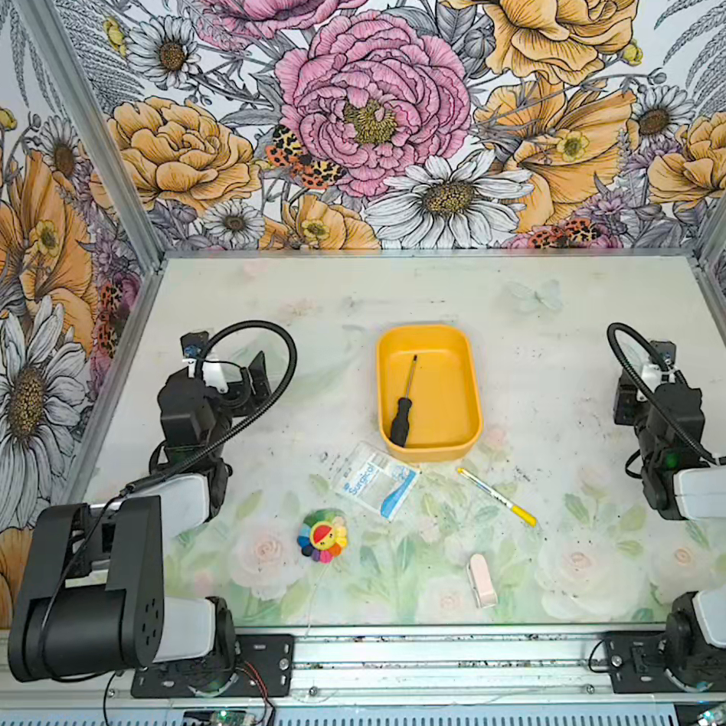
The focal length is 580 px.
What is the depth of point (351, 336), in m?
1.115
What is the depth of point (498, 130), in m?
1.062
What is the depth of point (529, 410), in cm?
100.5
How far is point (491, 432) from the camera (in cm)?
96.5
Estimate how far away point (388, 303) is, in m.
1.150
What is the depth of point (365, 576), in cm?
83.5
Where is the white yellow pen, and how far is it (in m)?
(521, 512), 0.886 m
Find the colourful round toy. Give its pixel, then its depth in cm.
(323, 535), 84.9 cm
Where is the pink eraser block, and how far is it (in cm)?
(485, 590), 79.1 cm
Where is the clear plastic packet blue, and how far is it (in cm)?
(375, 480), 91.4 cm
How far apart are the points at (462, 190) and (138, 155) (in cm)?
61.7
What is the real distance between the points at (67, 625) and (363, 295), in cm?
80.4
